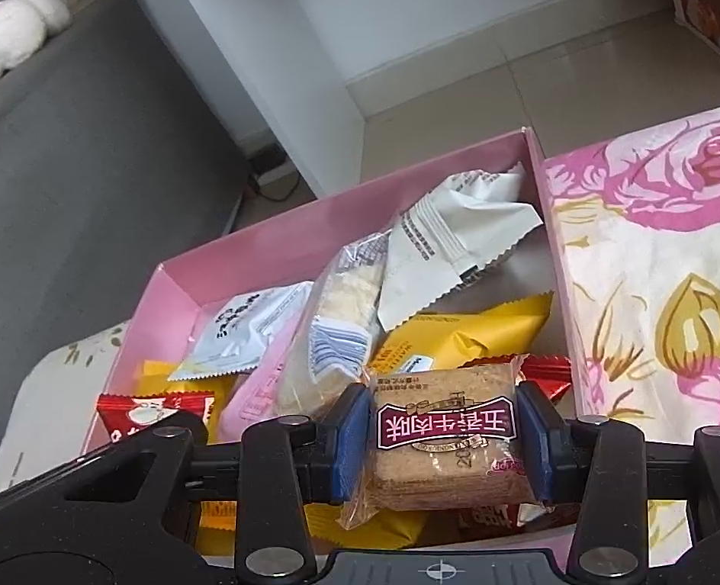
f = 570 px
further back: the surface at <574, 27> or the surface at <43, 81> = The surface at <574, 27>
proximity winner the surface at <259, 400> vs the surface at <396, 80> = The surface at <259, 400>
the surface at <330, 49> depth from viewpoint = 110.1 centimetres
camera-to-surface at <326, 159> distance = 90.7 centimetres
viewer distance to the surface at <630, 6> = 95.8 centimetres
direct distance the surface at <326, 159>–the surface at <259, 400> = 71.9 centimetres
